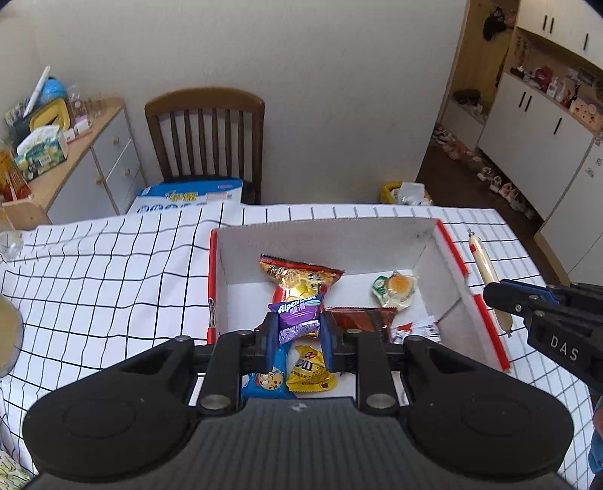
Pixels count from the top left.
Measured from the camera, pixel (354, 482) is 4 centimeters away.
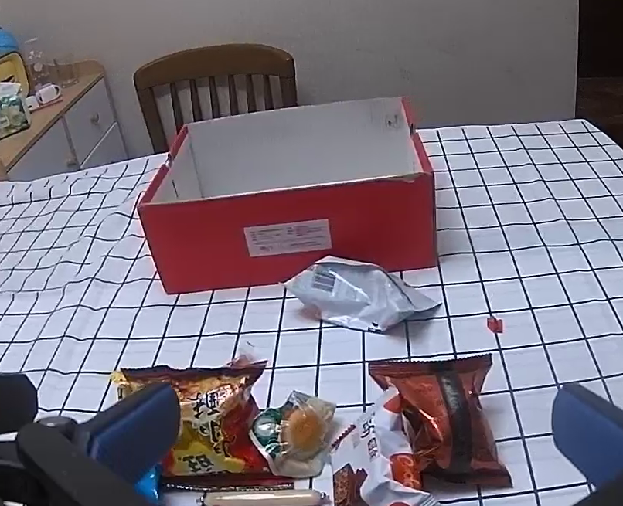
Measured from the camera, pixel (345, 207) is 52 centimeters away.
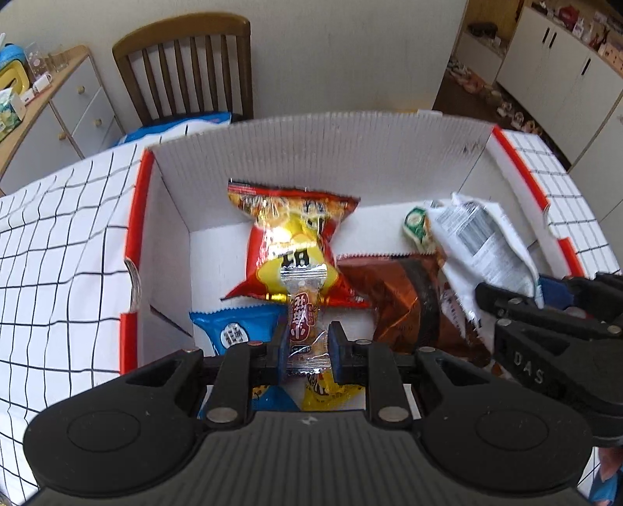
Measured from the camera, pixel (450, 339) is 17 centimeters away.
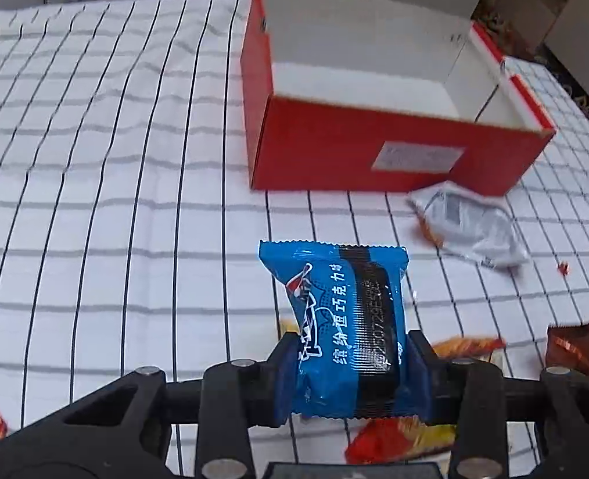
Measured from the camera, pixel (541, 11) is 224 centimeters away.
